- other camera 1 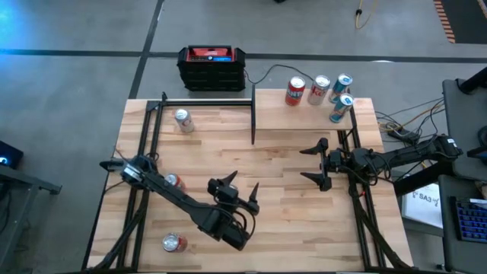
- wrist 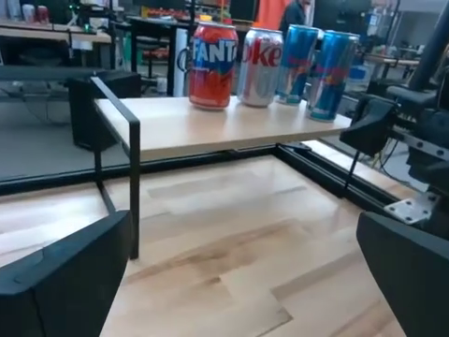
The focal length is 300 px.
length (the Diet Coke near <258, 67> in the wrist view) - 0.127 m.
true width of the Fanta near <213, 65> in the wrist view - 0.061 m.
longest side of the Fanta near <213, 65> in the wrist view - 0.124 m.
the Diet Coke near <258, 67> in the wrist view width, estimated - 0.063 m.
